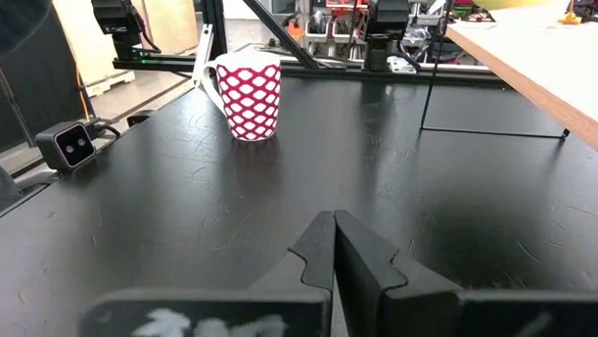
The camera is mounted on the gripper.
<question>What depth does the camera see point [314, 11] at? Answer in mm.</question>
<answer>2706</answer>
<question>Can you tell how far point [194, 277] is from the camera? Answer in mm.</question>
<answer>250</answer>
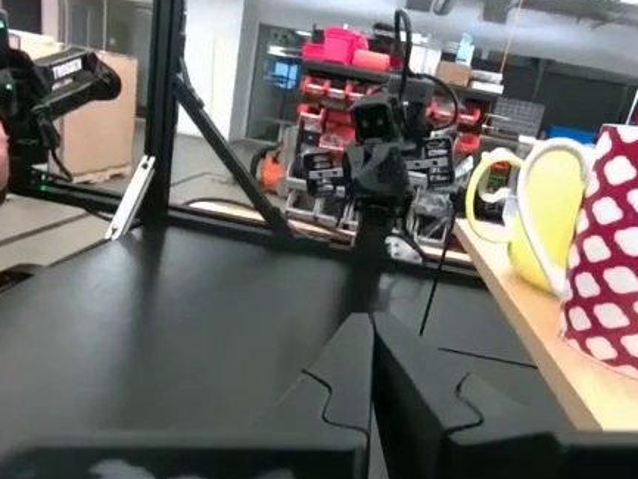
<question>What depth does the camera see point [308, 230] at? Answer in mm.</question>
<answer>836</answer>
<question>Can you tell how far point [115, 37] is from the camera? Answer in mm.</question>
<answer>4364</answer>
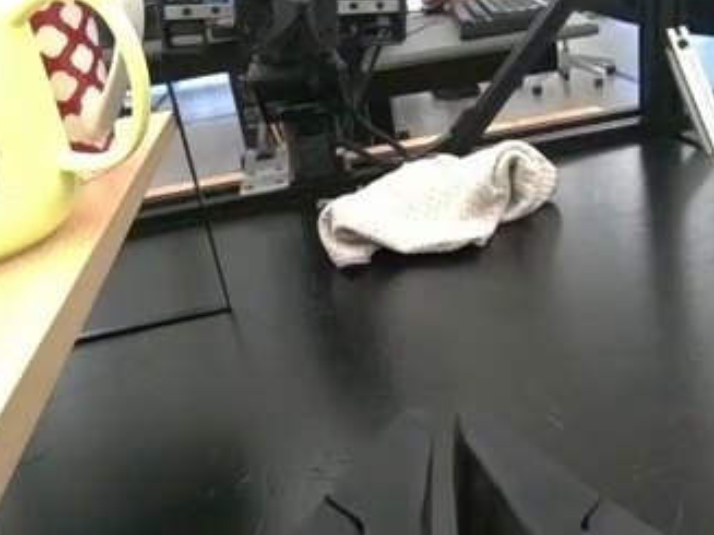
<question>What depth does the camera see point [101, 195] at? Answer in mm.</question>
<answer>293</answer>
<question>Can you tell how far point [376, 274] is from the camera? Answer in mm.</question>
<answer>537</answer>
